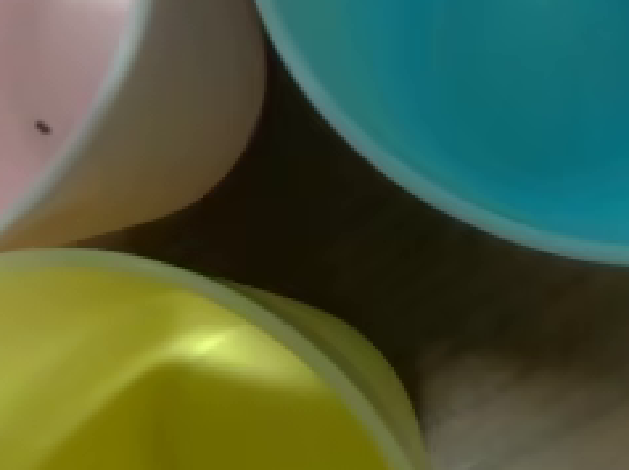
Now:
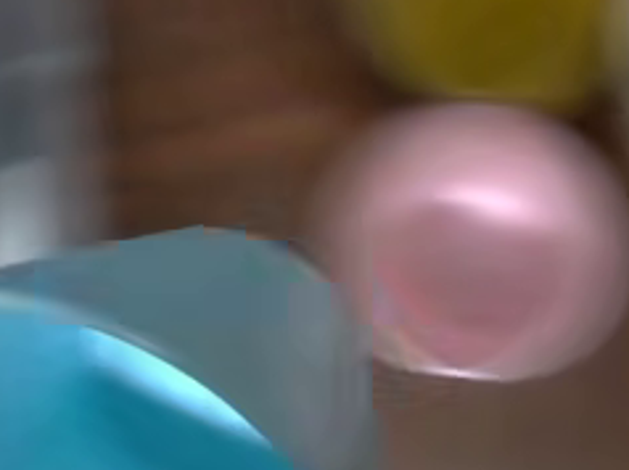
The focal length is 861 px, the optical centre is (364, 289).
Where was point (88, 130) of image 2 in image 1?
out of view
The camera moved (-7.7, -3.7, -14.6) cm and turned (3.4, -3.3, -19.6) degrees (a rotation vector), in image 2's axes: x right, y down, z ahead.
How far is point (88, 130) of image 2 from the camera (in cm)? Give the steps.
Match in image 1: out of view, so can't triangulate
Depth by eye ≈ 35.6 cm
